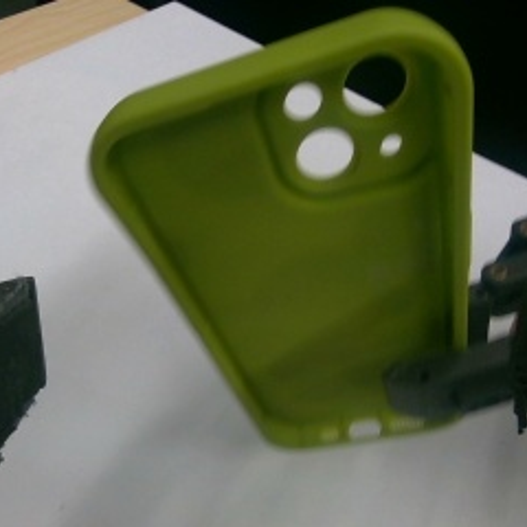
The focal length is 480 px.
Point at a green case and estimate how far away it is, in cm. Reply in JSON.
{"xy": [317, 240], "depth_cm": 12.6}
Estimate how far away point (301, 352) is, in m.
0.159
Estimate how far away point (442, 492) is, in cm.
22.3
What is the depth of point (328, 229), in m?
0.123
